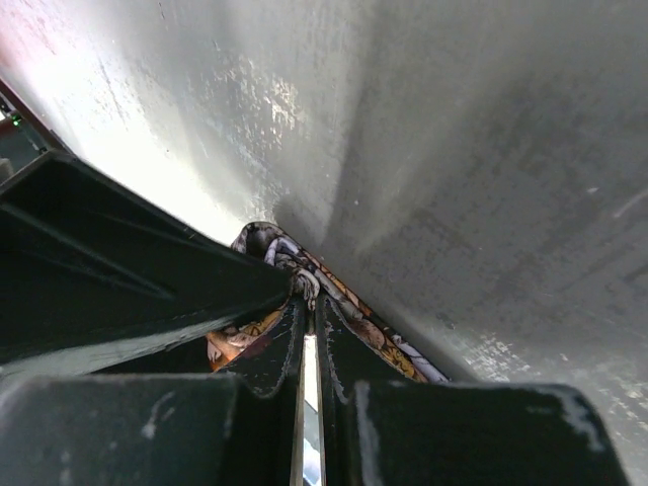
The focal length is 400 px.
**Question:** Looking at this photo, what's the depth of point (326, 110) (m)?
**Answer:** 0.089m

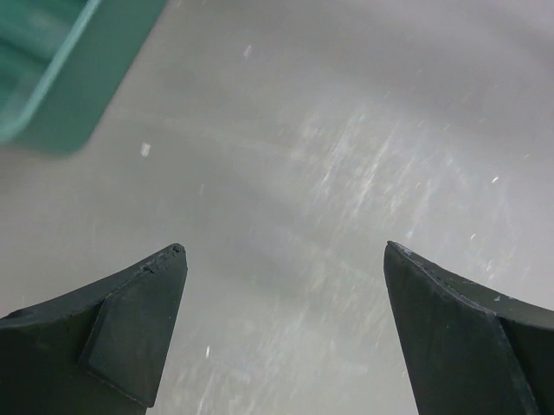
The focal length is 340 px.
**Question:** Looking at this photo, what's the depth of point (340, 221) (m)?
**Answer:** 0.274m

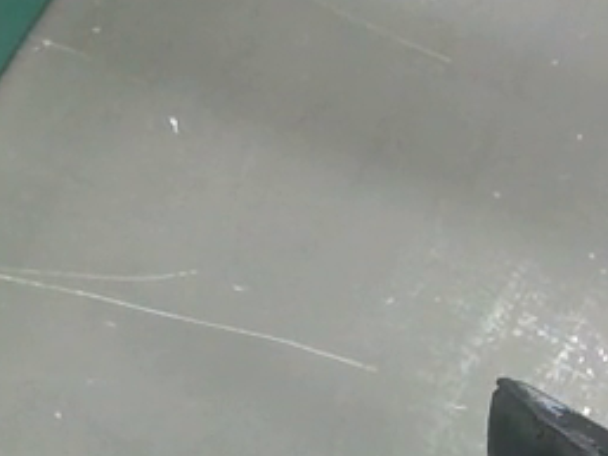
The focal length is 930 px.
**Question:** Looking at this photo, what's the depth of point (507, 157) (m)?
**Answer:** 0.344m

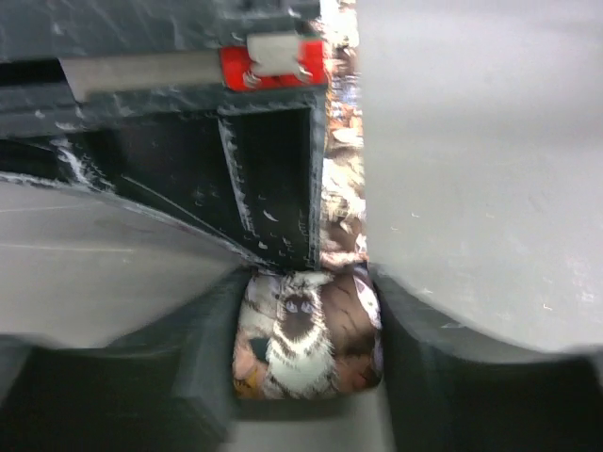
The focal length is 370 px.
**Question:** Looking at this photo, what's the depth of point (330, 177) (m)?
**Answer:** 0.165m

